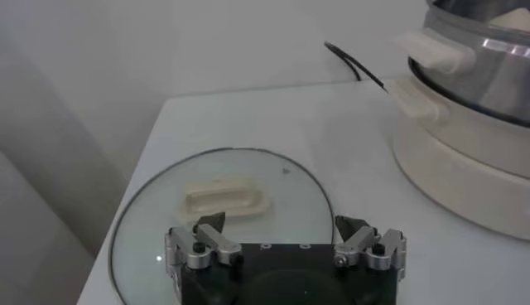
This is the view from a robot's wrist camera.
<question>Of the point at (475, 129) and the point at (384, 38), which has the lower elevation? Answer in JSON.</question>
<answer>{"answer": "point at (384, 38)"}</answer>
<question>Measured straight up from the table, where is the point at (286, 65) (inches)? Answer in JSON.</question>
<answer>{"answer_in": 2.0}</answer>
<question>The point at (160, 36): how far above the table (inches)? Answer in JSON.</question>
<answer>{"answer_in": 5.1}</answer>
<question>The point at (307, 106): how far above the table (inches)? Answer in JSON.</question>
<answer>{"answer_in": 0.0}</answer>
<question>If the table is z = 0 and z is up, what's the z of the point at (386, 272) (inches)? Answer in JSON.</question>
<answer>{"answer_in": 6.9}</answer>
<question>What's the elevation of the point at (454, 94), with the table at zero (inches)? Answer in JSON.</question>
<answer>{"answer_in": 5.9}</answer>
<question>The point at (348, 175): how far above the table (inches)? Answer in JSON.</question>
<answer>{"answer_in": 0.0}</answer>
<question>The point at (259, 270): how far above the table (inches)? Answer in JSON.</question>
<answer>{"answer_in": 7.1}</answer>
